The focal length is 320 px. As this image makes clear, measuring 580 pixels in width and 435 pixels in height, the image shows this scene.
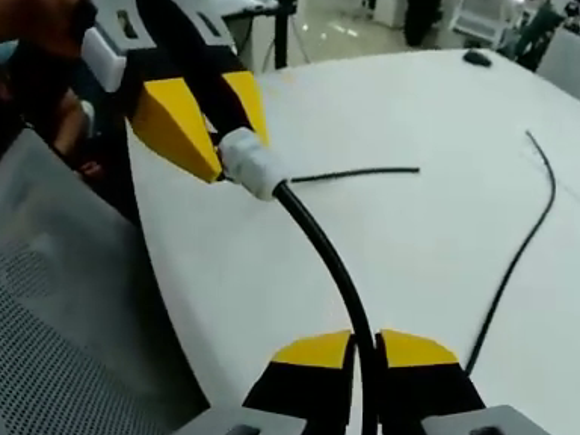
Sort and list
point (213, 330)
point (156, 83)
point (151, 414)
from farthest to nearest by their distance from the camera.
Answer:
point (213, 330), point (151, 414), point (156, 83)

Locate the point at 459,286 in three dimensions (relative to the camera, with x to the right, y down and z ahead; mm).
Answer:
(170, 76, 291)

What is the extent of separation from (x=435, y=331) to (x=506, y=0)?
2962mm

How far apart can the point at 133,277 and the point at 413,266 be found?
29.3cm

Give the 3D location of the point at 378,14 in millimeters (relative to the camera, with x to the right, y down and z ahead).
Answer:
(1071, -2666, 3471)

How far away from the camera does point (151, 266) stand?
321mm

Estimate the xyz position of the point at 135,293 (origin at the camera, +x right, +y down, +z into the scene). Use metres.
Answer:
(-0.159, 0.080, 0.293)

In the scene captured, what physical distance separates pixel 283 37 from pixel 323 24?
3.456m

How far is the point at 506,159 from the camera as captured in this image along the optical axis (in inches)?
17.28

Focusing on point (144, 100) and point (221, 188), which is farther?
point (221, 188)

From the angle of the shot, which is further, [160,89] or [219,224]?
[219,224]

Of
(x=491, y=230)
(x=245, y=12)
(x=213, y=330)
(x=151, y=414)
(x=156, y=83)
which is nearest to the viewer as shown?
(x=156, y=83)

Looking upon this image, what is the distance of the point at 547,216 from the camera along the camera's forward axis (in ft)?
1.141

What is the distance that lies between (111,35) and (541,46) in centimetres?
276.1

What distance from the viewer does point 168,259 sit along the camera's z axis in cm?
32.0

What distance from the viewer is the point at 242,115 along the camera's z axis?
0.136 metres

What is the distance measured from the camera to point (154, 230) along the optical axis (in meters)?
0.345

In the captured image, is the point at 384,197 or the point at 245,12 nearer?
the point at 384,197

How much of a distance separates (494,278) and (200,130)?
0.325 metres

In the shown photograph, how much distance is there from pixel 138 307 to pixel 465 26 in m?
3.088

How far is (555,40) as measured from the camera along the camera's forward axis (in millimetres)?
700

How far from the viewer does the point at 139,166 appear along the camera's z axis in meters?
0.419

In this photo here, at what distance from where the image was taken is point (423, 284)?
0.971ft
